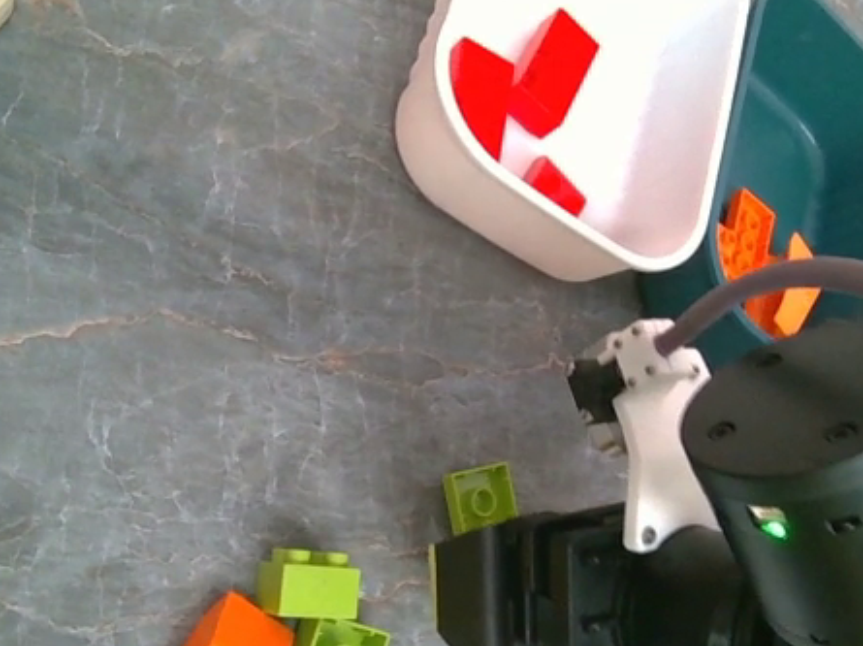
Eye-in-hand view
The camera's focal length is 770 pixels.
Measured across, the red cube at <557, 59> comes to 34 mm.
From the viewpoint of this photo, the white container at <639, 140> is 448 mm away.
